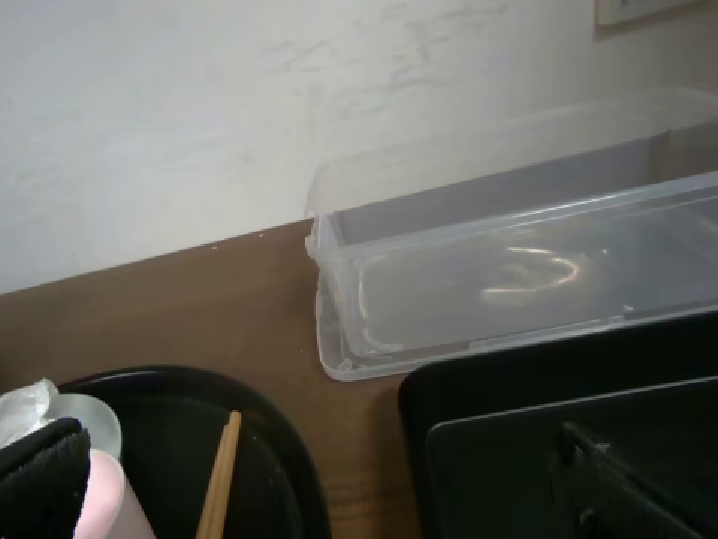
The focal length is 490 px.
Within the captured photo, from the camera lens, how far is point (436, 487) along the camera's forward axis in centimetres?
26.5

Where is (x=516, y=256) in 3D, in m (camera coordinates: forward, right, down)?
(0.312, 0.098, -0.008)

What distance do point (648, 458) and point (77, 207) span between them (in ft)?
2.045

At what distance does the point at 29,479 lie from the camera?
0.236ft

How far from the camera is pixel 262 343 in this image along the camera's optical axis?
416 mm

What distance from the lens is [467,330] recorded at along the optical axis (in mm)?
352

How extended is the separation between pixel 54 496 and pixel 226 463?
0.765ft

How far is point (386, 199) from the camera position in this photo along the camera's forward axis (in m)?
0.478

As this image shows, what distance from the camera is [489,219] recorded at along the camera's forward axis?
0.966ft

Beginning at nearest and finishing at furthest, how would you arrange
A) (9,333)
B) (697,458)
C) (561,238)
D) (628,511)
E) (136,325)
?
(628,511) < (697,458) < (561,238) < (136,325) < (9,333)

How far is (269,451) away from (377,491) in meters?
0.074

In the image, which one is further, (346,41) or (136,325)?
(346,41)

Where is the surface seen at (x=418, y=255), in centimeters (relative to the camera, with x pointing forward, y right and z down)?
(30.3, 3.6, -0.9)

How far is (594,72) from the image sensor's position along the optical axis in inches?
22.71

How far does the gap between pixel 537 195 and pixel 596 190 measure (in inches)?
2.23

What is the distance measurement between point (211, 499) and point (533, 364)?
7.97 inches

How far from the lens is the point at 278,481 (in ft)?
0.932

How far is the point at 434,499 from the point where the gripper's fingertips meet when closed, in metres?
0.192

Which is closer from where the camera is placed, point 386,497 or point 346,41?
point 386,497

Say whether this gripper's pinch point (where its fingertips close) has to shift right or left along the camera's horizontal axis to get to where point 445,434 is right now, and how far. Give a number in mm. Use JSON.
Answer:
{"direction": "right", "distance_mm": 59}

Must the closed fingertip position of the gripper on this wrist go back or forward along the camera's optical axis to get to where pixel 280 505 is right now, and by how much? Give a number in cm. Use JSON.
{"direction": "forward", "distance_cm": 17.6}

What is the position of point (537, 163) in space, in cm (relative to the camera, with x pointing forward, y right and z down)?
(48.1, 17.0, -10.1)

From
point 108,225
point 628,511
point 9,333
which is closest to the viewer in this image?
point 628,511

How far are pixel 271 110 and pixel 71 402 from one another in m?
0.372

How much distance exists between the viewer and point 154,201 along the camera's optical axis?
0.591 m

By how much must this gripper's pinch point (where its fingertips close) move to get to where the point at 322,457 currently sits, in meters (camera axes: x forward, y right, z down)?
(0.206, -0.014, 0.082)

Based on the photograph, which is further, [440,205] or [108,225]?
[108,225]
